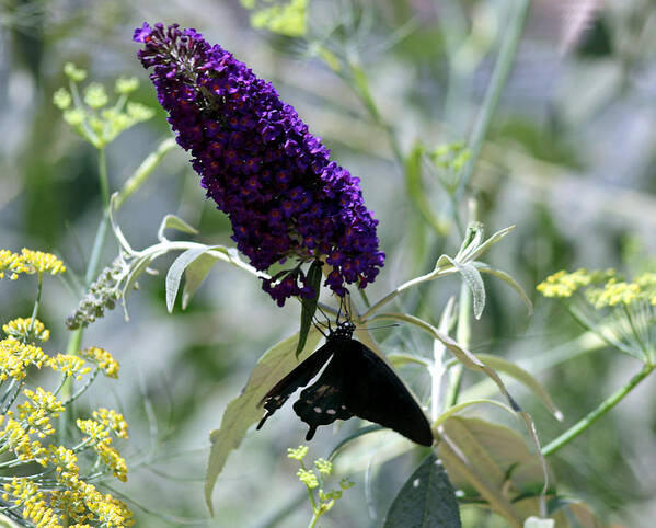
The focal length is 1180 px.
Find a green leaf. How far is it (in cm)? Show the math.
Pixel: (251, 403)
Opposite edges: (205, 500), (310, 329)
Size in the image = sqrt((310 - 205)**2 + (500 - 329)**2) = 201 px
Actual size ~ 6.9 cm
Depth = focal length * actual size / size in the image = 1180 * 6.9 / 201 = 40.5 cm
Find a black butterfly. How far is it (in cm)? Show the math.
Pixel: (349, 390)
Opposite edges: (288, 375), (424, 414)
Size in the image = sqrt((424 - 288)**2 + (414 - 375)**2) = 141 px
Actual size ~ 4.5 cm
Depth = focal length * actual size / size in the image = 1180 * 4.5 / 141 = 37.7 cm
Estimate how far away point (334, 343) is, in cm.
37.9
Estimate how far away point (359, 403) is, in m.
0.37
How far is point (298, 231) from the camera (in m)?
0.37
